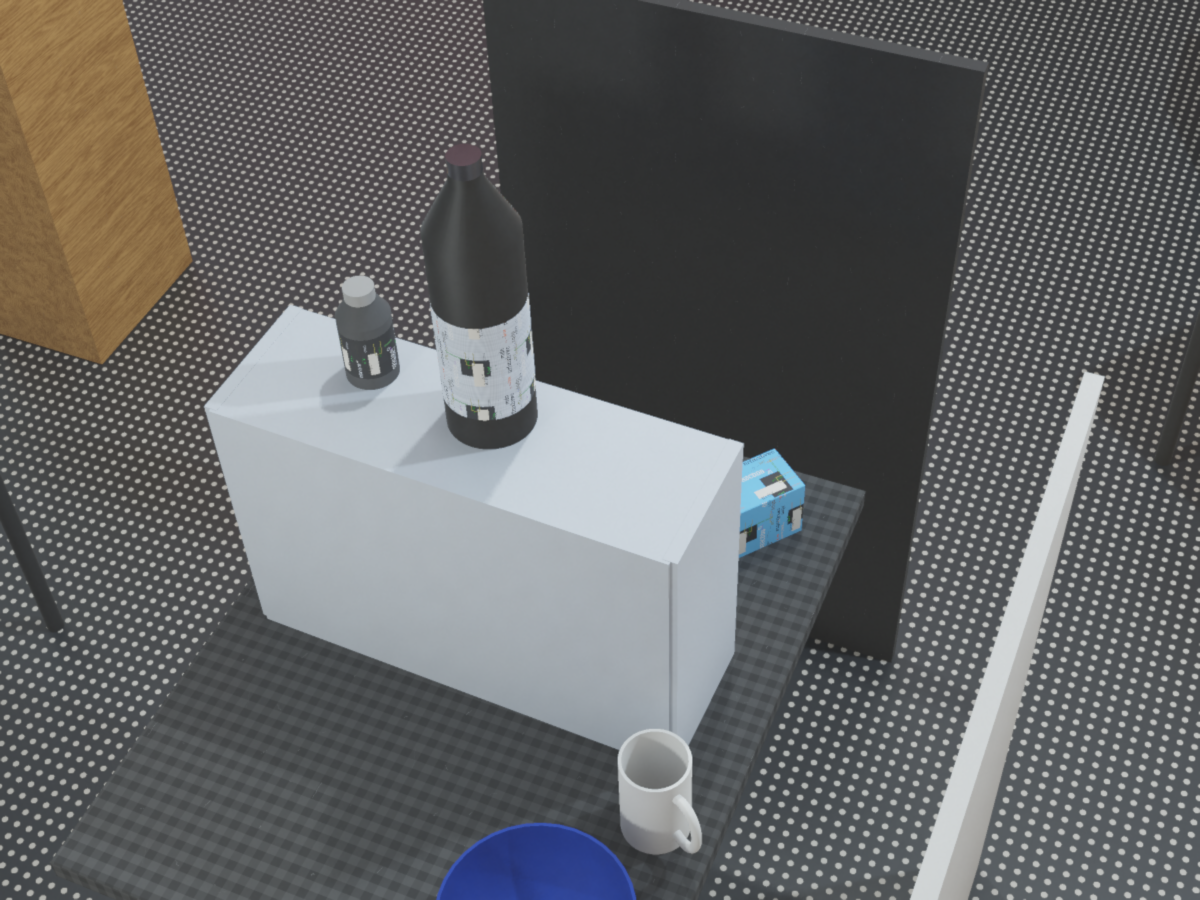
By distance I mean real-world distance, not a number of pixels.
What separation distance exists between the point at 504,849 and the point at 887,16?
2.815m

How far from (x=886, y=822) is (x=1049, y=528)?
1.033 metres

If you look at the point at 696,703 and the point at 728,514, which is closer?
the point at 728,514

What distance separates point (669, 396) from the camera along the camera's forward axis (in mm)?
2504

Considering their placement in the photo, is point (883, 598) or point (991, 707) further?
point (883, 598)

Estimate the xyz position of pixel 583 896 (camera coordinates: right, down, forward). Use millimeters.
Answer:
(-16, 428, 1644)

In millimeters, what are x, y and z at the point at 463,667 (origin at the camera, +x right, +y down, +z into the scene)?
(-143, 227, 1795)

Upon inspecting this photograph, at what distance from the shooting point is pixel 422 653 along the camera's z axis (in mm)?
1811

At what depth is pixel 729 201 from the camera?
86.53 inches

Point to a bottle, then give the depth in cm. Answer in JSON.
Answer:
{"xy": [366, 336], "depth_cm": 162.4}

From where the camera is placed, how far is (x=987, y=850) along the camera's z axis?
250.4 cm

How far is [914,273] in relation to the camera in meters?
2.159

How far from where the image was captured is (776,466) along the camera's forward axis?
76.01 inches

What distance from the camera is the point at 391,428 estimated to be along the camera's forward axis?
5.380 feet

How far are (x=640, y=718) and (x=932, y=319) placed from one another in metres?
0.758

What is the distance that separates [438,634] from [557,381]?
86.9 cm

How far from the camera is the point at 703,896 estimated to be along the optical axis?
2.468 metres

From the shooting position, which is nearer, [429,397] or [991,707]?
[991,707]
